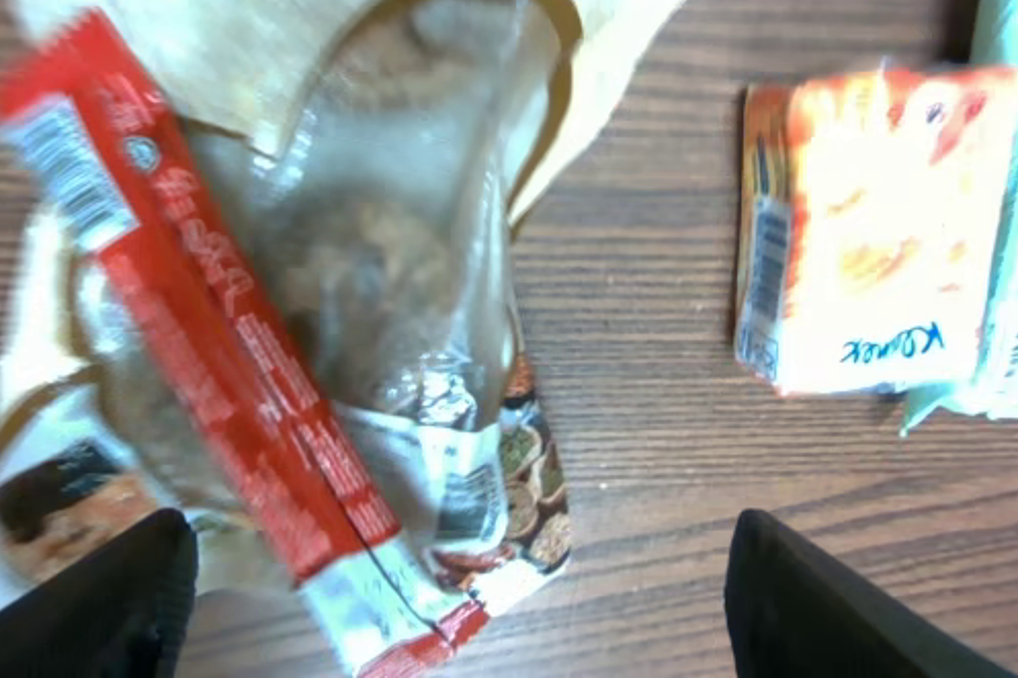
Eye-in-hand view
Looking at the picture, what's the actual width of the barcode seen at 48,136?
14 millimeters.
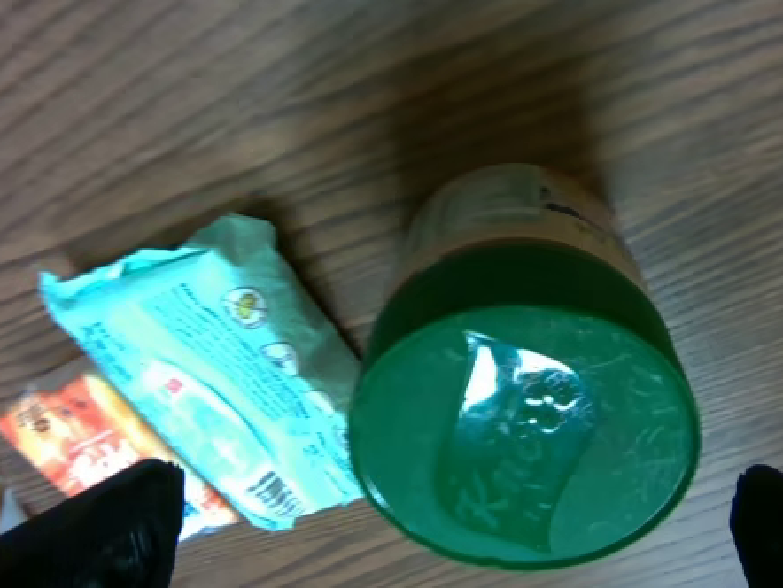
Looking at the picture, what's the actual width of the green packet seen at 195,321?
67 millimeters.
